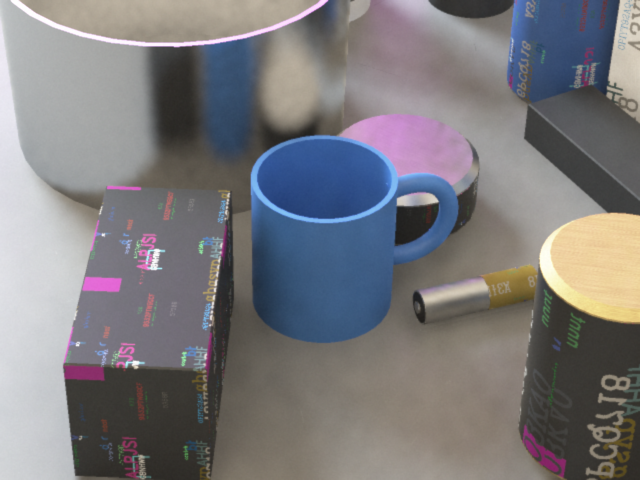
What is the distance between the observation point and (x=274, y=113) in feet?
2.912

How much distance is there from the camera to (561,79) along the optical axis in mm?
982

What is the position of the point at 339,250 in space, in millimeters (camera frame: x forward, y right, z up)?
(798, 9, -5)

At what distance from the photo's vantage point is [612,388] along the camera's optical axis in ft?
2.346

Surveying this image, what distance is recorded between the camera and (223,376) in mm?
810

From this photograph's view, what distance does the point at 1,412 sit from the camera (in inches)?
31.18

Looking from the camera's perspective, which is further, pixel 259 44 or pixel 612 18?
pixel 612 18

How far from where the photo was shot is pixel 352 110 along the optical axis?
1000 millimetres

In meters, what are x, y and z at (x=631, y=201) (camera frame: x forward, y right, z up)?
(0.899, 0.170, 0.021)

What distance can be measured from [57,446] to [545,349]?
234mm

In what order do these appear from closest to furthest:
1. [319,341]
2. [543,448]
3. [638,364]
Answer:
[638,364] → [543,448] → [319,341]

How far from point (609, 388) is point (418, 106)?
1.086 ft

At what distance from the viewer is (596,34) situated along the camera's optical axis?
96.5 cm

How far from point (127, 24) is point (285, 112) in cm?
19.5

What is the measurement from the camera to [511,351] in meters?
0.832

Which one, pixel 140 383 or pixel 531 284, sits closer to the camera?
pixel 140 383

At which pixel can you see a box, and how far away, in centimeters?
[152, 335], 73.1 centimeters

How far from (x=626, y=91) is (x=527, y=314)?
19.2cm
